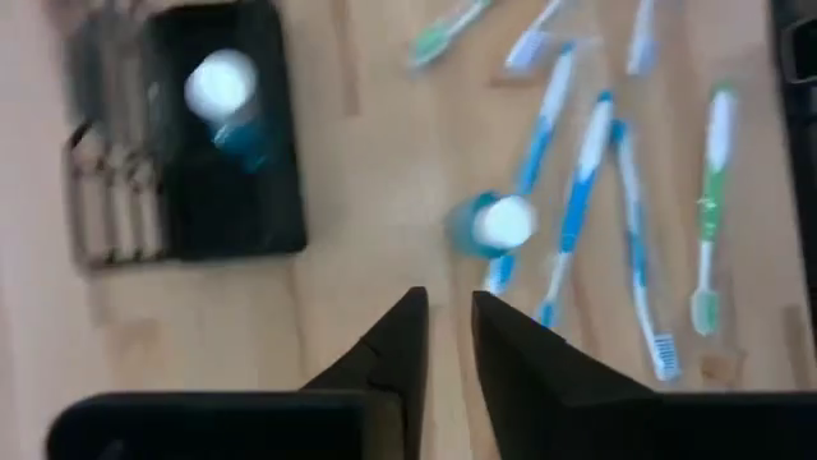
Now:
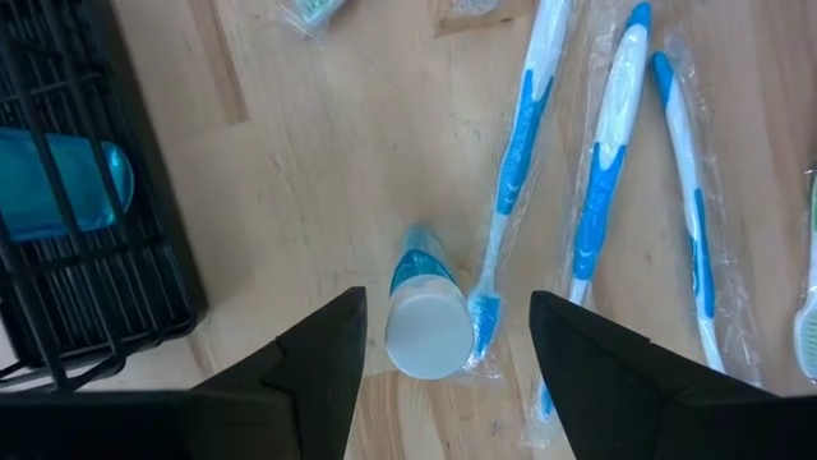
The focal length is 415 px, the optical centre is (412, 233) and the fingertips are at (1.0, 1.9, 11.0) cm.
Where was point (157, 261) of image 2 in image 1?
[286, 197]
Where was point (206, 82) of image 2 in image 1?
[336, 86]
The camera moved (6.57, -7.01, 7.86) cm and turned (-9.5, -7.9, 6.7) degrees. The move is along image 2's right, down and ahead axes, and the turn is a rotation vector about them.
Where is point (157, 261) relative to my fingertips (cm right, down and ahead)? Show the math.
In image 1: (286, 197)
Lens distortion: small
With the camera's turn undone = (286, 197) rotated by (9.5, 7.9, -6.7) degrees = (337, 140)
Parallax in x = 337 - 157 = 180 px
Pixels from centre = 337 - 412 = -75 px
Depth = (focal length * move right - pixels from centre * move ahead) / parallax = (415 * 6.57 - (-75) * 7.86) / 180 = (2726.55 - (-589.5)) / 180 = 3316.05 / 180 = 18.4 cm
Right of the camera = (x - centre x) * depth / focal length = (157 - 412) * 18.4 / 415 = -11.3 cm
Down from the camera = (y - centre y) * depth / focal length = (261 - 233) * 18.4 / 415 = 1.2 cm
From the fingertips = (right, down, depth) - fingertips = (-11.3, 1.2, 18.4) - (1.0, 1.9, 11.0) = (-12.3, -0.7, 7.4) cm
Between the fingers? no
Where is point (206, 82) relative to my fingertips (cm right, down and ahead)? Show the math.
In image 1: (336, 86)
Lens distortion: small
With the camera's turn undone = (336, 86) rotated by (9.5, 7.9, -6.7) degrees = (369, 14)
Parallax in x = 369 - 206 = 163 px
Pixels from centre = 369 - 412 = -43 px
Depth = (focal length * move right - pixels from centre * move ahead) / parallax = (415 * 6.57 - (-43) * 7.86) / 163 = (2726.55 - (-337.98)) / 163 = 3064.53 / 163 = 18.8 cm
Right of the camera = (x - centre x) * depth / focal length = (206 - 412) * 18.8 / 415 = -9.3 cm
Down from the camera = (y - centre y) * depth / focal length = (82 - 233) * 18.8 / 415 = -6.8 cm
From the fingertips = (right, down, depth) - fingertips = (-9.3, -6.8, 18.8) - (1.0, 1.9, 11.0) = (-10.3, -8.7, 7.8) cm
Between the fingers? no
